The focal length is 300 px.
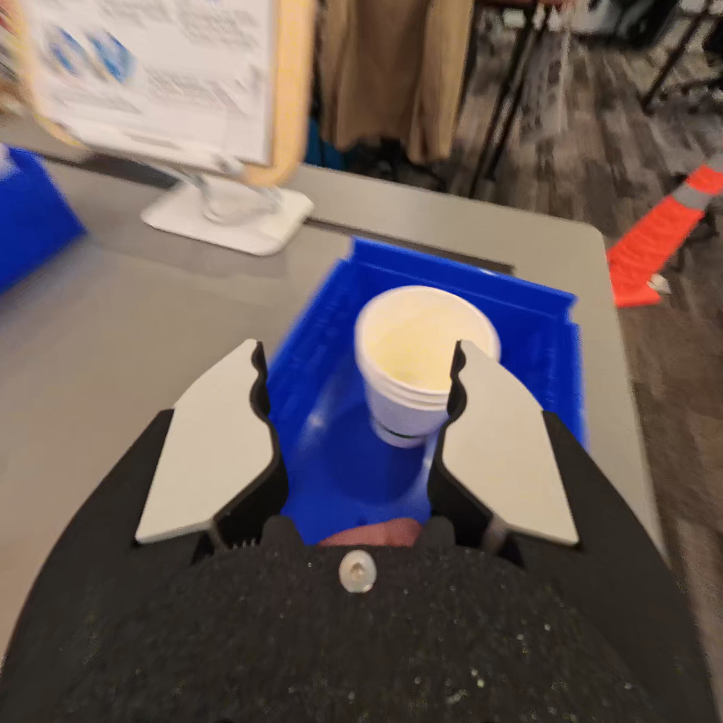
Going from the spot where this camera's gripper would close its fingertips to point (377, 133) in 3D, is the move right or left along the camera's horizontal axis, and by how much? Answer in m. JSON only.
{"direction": "right", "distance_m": 0.079}

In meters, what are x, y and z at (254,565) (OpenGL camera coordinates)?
(-0.017, -0.033, -0.050)

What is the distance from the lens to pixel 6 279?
1.253ft

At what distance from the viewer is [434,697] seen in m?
0.038

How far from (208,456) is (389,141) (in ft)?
7.127

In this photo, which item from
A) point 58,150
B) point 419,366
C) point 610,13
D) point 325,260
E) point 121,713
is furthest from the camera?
point 610,13

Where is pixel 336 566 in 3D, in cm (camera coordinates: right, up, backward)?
(-0.4, -3.4, -5.0)

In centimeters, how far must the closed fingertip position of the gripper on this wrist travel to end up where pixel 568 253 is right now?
47.9

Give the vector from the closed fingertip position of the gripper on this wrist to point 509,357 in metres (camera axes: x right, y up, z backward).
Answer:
(0.165, -0.005, -0.194)

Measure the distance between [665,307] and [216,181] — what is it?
1.921 metres

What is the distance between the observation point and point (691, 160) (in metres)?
2.294

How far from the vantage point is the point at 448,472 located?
70 mm

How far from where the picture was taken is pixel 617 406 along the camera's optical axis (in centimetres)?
32.3

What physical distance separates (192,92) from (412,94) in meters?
1.462

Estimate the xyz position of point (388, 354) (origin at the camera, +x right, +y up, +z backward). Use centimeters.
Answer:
(1.9, 0.5, -21.6)

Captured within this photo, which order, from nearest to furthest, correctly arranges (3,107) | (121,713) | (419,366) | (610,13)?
1. (121,713)
2. (419,366)
3. (3,107)
4. (610,13)

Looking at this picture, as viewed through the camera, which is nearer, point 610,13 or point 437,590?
point 437,590

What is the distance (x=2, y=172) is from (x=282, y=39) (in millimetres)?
353

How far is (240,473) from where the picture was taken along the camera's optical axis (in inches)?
2.72

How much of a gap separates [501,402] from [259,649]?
0.259 feet

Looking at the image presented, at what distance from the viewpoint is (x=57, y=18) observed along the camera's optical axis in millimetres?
310

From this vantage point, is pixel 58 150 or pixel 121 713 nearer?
pixel 121 713

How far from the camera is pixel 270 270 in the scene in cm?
42.5

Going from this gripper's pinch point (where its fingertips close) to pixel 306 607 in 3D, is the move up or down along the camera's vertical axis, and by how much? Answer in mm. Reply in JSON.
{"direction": "down", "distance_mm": 46}

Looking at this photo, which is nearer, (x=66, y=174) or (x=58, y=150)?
(x=66, y=174)

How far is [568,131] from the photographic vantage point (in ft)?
8.315

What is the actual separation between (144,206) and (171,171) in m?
0.085
